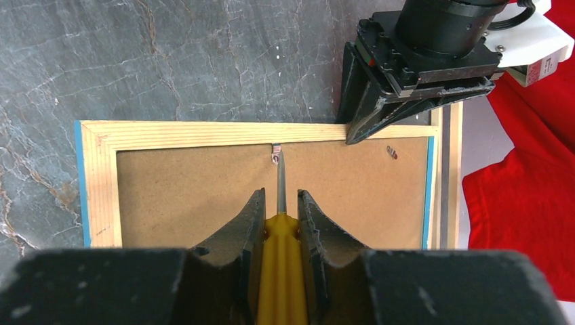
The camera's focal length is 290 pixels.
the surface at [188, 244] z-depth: 19.2 centimeters
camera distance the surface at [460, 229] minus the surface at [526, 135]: 9.1 centimeters
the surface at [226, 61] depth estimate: 20.9 centimeters
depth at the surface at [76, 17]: 14.9 centimeters
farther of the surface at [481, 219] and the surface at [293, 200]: the surface at [481, 219]
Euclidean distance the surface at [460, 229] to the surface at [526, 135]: 16.5 centimeters
